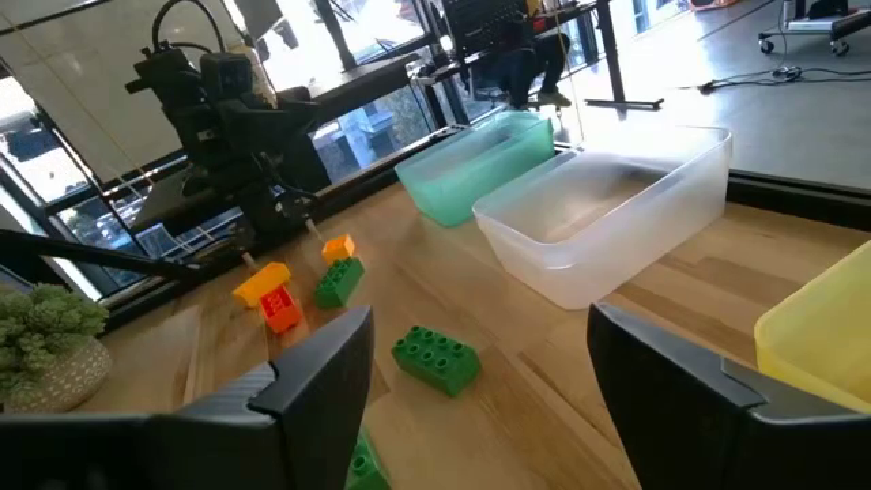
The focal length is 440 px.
### For avoiding the green block at [433, 358], which lateral direction is correct for the gripper?
right

### which direction does the green block at [433, 358] need to be dragged to reach the yellow bin at [811, 334], right or left?
right

### If the robot picked up the teal bin at [482, 162] and carried it over to the yellow bin at [811, 334], would it move up or down in the image?
down

